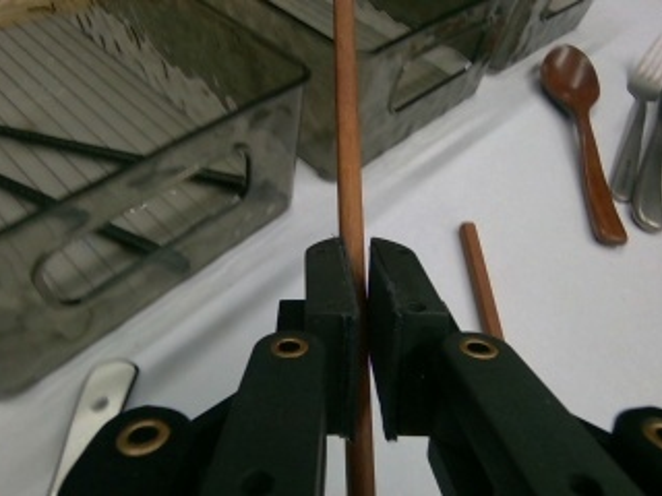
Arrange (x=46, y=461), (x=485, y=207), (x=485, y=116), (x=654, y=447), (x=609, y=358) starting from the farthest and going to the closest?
(x=485, y=116) > (x=485, y=207) > (x=609, y=358) > (x=46, y=461) > (x=654, y=447)

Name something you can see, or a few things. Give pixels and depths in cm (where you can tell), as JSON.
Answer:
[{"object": "metal knife", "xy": [658, 156], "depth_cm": 29.5}, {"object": "wooden spoon", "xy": [582, 133], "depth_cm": 29.1}, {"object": "fork", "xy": [640, 114], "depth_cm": 32.4}, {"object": "brown chopstick", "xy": [350, 145]}]

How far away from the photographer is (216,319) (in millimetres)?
188

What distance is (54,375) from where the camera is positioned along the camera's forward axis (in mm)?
165

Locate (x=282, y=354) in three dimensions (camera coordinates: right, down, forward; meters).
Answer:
(-0.008, 0.016, 0.069)

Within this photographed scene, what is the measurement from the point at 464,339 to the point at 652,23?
0.504m

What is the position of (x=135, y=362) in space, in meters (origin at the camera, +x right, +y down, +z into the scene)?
(-0.077, 0.045, 0.173)

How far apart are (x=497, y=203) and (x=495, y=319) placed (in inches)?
3.09

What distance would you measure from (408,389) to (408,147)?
0.212 meters

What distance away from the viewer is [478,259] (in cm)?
22.3

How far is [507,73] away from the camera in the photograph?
338 mm

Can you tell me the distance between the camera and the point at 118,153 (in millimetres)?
226

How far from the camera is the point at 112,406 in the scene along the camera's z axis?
0.529ft

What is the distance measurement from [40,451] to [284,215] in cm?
13.9

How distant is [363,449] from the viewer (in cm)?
8.9

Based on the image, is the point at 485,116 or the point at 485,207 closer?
the point at 485,207

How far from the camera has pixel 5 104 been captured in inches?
9.54

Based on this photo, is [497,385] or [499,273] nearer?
[497,385]
